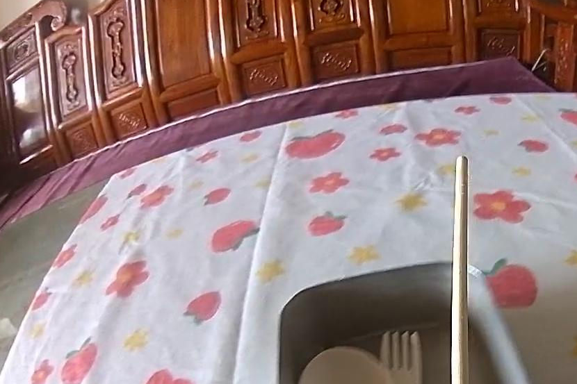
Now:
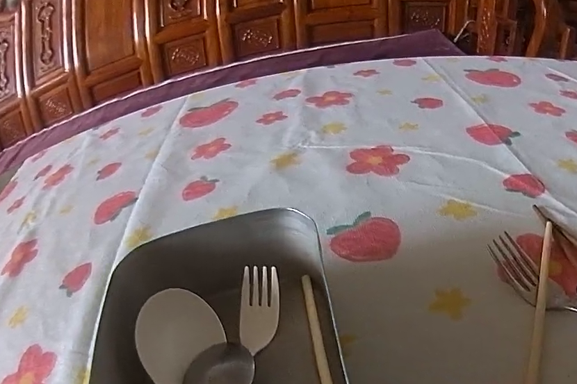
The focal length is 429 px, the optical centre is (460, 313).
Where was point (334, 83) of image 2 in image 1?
[437, 120]
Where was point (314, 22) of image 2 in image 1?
[392, 47]
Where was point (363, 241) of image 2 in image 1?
[505, 288]
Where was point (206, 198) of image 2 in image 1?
[336, 235]
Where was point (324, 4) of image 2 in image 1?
[402, 30]
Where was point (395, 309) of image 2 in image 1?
[542, 353]
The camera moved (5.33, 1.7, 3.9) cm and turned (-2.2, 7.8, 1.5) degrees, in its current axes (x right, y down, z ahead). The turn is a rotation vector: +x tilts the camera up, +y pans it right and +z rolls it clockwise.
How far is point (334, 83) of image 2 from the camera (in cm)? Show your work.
Match in image 1: (437, 120)
Lens distortion: too large to triangulate
Estimated depth: about 47.8 cm
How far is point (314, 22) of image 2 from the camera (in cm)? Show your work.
Match in image 1: (392, 47)
Lens distortion: too large to triangulate
Estimated depth: about 93.0 cm
